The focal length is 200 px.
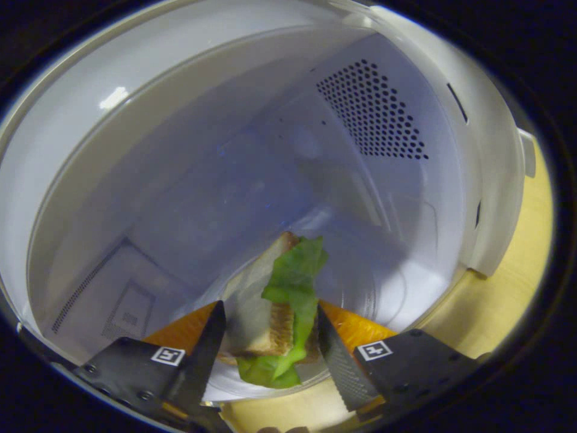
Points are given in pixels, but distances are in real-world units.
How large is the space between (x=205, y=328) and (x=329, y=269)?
143 millimetres

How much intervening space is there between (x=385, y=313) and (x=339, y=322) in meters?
0.072

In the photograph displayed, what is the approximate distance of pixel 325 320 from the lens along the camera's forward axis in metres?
0.100

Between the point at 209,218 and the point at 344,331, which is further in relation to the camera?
the point at 209,218

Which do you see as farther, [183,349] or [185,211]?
[185,211]

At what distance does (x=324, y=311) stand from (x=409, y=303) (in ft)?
0.273

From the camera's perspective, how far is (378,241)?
0.177 meters

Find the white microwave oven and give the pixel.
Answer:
(301, 156)

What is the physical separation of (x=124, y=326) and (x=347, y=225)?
11.90 inches

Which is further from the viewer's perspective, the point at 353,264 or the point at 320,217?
the point at 320,217

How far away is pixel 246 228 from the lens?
1.013 feet

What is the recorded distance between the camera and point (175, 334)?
69 mm

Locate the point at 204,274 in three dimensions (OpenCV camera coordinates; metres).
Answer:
(-0.132, 0.106, 0.277)

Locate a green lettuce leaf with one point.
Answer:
(294, 281)

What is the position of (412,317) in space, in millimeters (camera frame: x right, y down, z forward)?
(106, 90, 112)

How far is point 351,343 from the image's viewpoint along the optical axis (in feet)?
0.220

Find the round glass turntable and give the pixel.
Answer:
(397, 288)

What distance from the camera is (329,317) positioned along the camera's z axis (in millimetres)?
98

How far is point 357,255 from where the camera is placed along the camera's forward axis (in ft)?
0.610

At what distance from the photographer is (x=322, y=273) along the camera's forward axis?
0.197 metres
